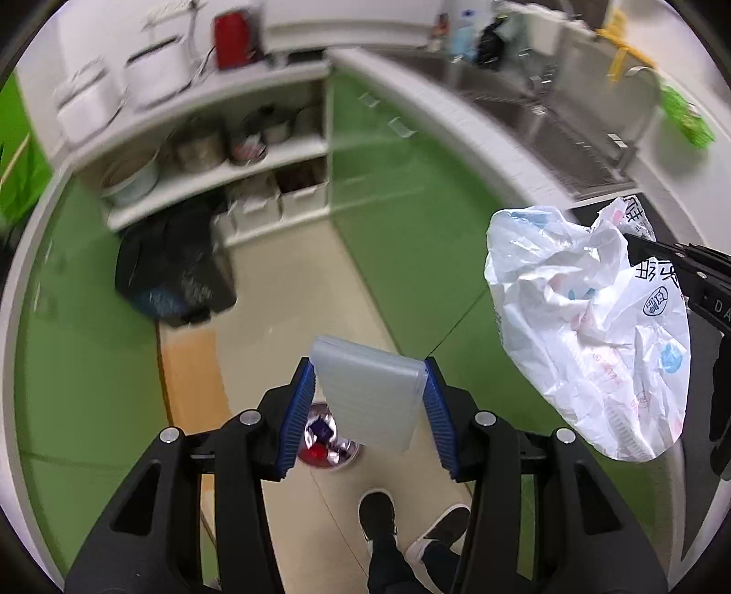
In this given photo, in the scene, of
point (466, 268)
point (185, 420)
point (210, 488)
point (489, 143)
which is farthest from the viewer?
point (185, 420)

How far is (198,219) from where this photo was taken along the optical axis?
2.738 feet

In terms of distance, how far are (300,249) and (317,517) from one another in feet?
3.603

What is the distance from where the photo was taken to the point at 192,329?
1014 mm

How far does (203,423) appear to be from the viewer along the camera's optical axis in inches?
32.92

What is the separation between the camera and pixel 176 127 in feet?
2.558

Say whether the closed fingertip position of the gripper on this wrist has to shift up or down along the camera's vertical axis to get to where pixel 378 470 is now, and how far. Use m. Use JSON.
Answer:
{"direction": "down", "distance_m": 0.555}

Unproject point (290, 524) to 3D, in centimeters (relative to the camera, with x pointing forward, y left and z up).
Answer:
(69.4, 25.2, -77.5)

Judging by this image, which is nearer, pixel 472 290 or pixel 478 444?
pixel 478 444

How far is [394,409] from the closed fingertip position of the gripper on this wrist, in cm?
2.4

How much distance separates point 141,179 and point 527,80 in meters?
1.283

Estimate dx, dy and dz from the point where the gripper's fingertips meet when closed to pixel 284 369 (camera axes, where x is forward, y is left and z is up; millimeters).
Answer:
(842, 290, -235)

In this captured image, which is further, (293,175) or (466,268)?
(293,175)

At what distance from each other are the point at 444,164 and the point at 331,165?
0.717 m

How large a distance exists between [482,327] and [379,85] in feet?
1.699

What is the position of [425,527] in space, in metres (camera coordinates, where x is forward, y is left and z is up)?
(0.707, -0.209, -0.799)

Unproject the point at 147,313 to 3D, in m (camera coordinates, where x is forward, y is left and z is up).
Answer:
(0.833, 0.823, -0.066)

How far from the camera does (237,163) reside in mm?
886

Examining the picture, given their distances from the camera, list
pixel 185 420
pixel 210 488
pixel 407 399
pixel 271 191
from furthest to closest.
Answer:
pixel 271 191
pixel 185 420
pixel 210 488
pixel 407 399

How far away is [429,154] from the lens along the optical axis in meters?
0.429

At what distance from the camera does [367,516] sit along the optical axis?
70.5 centimetres

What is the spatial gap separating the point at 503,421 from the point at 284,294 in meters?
1.114

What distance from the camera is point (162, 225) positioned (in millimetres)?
805

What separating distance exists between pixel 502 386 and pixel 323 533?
781mm

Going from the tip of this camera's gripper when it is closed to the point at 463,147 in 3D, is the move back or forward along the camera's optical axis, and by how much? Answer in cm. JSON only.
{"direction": "forward", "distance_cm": 20.7}

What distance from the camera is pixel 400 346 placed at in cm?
98.5

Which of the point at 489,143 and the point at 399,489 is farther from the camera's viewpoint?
the point at 399,489
